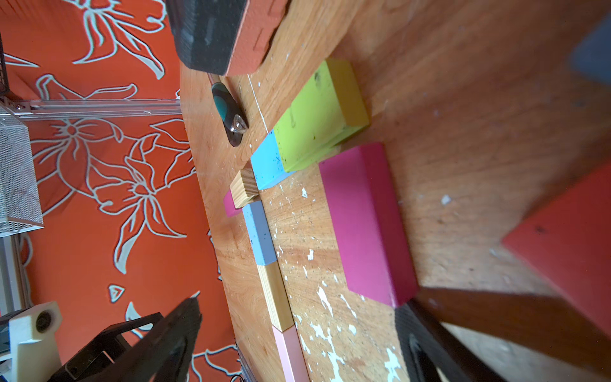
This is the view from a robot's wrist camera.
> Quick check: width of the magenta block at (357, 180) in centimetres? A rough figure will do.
3 cm.
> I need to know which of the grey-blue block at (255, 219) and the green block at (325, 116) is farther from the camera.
The grey-blue block.
